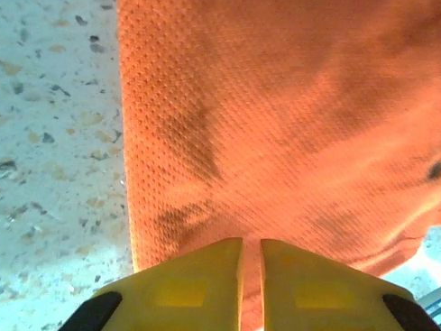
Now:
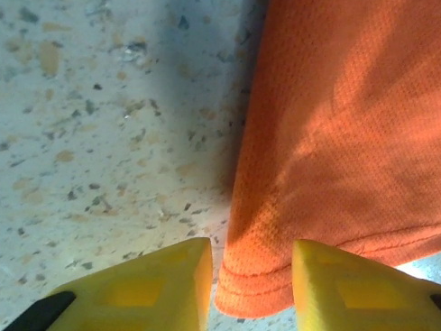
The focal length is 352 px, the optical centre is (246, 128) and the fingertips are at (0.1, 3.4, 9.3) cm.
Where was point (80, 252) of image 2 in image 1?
out of view
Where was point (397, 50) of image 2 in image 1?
[280, 117]
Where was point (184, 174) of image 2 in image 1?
[86, 254]
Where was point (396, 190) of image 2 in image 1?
[316, 234]
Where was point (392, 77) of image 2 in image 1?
[283, 139]
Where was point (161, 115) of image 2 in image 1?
[48, 213]
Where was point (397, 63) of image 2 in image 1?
[284, 127]
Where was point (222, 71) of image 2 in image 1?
[100, 167]
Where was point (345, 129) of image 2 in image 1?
[244, 191]
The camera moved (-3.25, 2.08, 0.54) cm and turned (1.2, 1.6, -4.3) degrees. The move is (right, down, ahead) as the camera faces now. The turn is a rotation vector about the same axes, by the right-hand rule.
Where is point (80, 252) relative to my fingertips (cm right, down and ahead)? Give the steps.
In image 1: out of view, so can't triangulate
Depth ~ 8.2 cm
Right of the camera = (x - centre x) * depth / focal length = (80 - 246) * 8.2 / 352 = -3.9 cm
Down from the camera = (y - centre y) * depth / focal length = (252 - 128) * 8.2 / 352 = 2.9 cm
Offset = (right, down, depth) - fingertips = (-3.9, 2.9, 8.2) - (0.1, 3.4, 9.3) = (-4.0, -0.5, -1.1) cm
Is that point where the fingertips would close? maybe
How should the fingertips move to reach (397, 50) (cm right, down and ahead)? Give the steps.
In image 1: (280, 117)
Lens distortion: small
With the camera's turn undone = (280, 117) rotated by (-1.2, -1.6, 4.3) degrees = (271, 127)
Shift in x = 271 - 397 = -126 px
Pixels from centre = 271 - 246 = 25 px
Depth = (focal length * move right - pixels from centre * move ahead) / shift = (352 * (-3.25) - 25 * 0.54) / (-126) = (-1144 - 13.5) / (-126) = -1157.5 / (-126) = 9.2 cm
Right of the camera = (x - centre x) * depth / focal length = (397 - 246) * 9.2 / 352 = 3.9 cm
Down from the camera = (y - centre y) * depth / focal length = (50 - 128) * 9.2 / 352 = -2.0 cm
Offset = (right, down, depth) - fingertips = (3.9, -2.0, 9.2) - (0.1, 3.4, 9.3) = (3.8, -5.4, -0.1) cm
Is that point where the fingertips would close? no
